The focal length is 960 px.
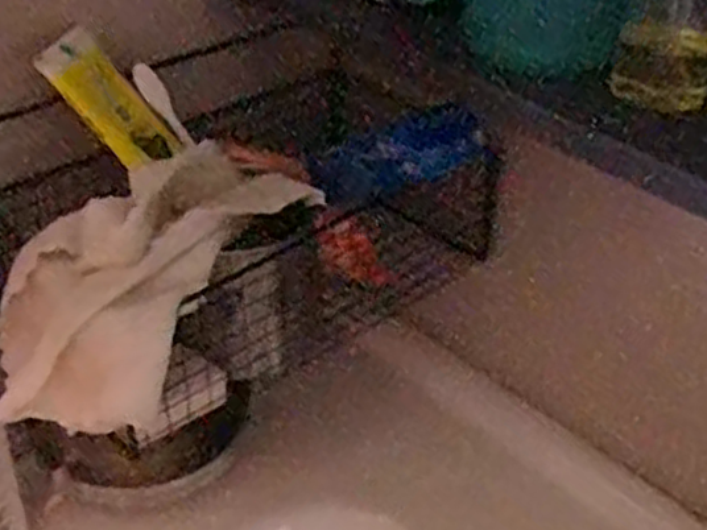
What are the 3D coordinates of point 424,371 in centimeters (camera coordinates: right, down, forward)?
(4.3, 6.4, 58.5)

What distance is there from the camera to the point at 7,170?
530 mm

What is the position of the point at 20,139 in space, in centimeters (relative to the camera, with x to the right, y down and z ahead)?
(-18.5, -7.0, 52.8)

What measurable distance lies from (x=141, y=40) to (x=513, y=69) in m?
0.215

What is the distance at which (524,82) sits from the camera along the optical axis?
0.541 meters

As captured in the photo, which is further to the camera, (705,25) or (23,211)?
(23,211)

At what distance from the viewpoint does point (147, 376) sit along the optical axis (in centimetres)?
45.2

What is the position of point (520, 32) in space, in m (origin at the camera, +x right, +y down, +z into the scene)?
(0.091, -0.127, 0.529)

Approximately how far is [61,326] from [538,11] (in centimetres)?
30.0

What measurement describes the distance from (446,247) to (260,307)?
0.413ft

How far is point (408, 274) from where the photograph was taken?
57.1 cm

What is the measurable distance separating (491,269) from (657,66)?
196mm

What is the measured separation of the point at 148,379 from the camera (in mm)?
453

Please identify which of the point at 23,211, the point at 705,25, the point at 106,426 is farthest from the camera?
the point at 23,211

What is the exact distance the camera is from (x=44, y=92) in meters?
0.525

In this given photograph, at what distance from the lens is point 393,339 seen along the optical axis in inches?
22.83

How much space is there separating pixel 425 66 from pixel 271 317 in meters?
0.158

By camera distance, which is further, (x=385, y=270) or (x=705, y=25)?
(x=385, y=270)

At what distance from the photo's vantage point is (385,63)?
513 millimetres

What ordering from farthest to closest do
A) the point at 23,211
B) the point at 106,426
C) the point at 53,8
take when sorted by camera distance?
the point at 23,211, the point at 53,8, the point at 106,426

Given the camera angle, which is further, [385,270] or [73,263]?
[385,270]

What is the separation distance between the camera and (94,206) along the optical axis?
1.542 feet

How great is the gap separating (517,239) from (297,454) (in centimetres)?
18.3
